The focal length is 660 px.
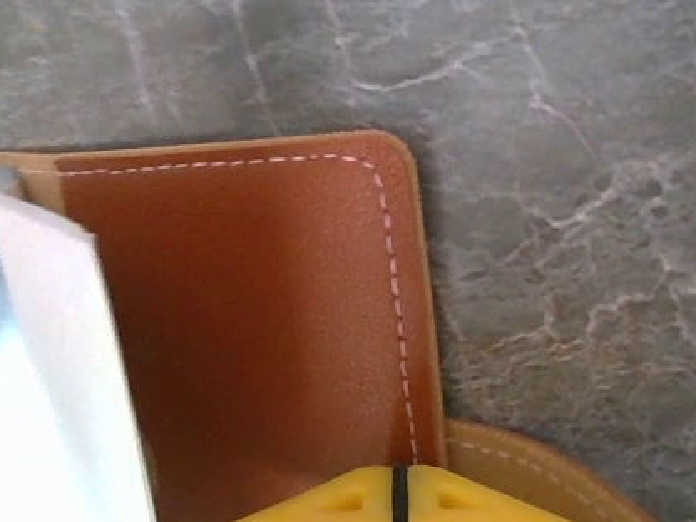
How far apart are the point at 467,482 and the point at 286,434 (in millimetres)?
32

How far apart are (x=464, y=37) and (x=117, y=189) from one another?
6.0cm

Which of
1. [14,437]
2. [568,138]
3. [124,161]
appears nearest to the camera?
[568,138]

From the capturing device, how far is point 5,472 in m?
0.13

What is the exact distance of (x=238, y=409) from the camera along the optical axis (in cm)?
10.6

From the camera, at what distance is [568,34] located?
68 millimetres

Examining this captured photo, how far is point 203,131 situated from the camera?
0.10 metres

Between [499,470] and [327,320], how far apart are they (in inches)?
1.23

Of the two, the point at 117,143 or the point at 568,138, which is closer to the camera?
the point at 568,138

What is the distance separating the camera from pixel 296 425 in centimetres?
10.1

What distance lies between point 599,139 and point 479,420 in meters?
0.04

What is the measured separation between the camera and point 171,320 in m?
0.11

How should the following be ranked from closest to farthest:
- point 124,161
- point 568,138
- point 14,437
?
1. point 568,138
2. point 124,161
3. point 14,437

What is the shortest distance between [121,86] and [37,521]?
87 mm

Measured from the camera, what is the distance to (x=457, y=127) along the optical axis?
78 mm

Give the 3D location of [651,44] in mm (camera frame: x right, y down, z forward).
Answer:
(31, -22, 64)

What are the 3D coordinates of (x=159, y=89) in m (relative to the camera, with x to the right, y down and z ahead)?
(-0.028, -0.026, 0.100)

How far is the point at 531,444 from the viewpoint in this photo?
0.280 feet

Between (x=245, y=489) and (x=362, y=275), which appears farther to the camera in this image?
(x=245, y=489)

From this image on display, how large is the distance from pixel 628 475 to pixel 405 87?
2.23 inches

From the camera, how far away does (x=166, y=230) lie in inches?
4.04

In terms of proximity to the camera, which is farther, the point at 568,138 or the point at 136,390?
the point at 136,390

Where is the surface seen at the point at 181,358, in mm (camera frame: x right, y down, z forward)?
(-27, 16, 108)
